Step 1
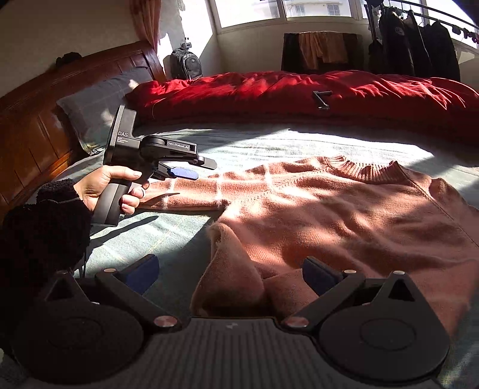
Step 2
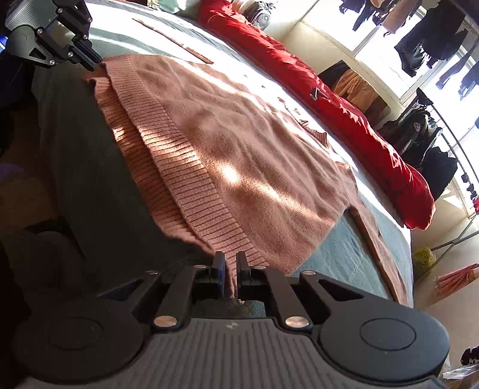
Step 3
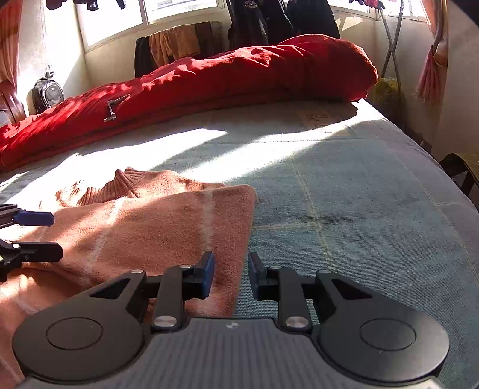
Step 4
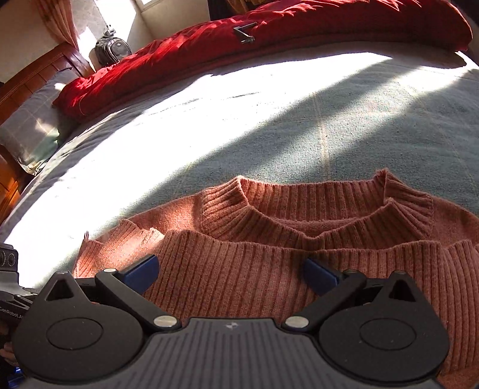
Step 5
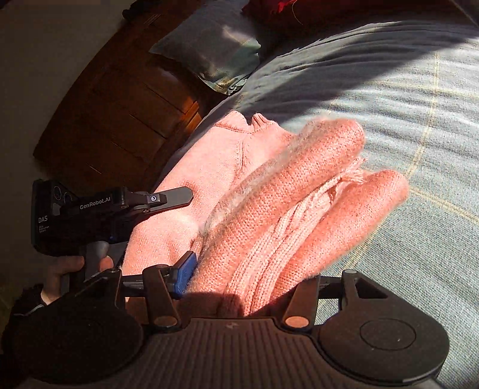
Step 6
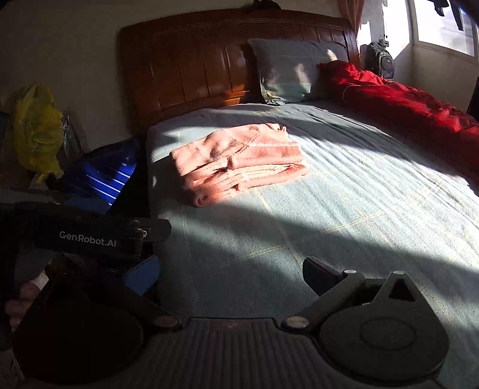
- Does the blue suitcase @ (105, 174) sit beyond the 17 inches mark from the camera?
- Yes.
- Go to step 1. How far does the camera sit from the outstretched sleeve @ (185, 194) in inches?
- 17 inches.
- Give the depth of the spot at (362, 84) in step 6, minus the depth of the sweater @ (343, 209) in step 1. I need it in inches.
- 20 inches.
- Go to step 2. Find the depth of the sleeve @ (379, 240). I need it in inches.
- 18 inches.
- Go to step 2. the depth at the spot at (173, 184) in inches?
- 9 inches.
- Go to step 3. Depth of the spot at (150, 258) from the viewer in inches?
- 7 inches.
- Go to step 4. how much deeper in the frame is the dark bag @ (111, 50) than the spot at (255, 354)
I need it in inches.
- 46 inches.
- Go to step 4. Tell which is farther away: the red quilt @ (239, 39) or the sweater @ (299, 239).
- The red quilt.
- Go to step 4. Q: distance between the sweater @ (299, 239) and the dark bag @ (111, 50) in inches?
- 74 inches.
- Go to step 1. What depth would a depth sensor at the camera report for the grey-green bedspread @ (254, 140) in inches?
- 25 inches.
